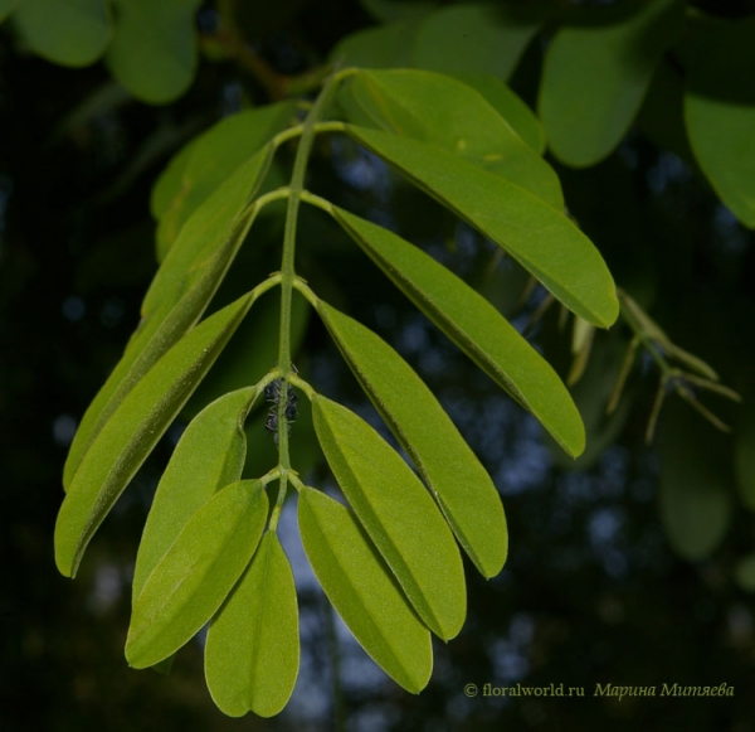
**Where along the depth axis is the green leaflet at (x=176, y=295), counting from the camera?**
15.9 centimetres.

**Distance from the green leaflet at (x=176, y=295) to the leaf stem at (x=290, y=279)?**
1.2 centimetres.

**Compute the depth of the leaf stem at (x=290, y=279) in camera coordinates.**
15.5 centimetres.

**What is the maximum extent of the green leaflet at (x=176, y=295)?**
4.0 centimetres.

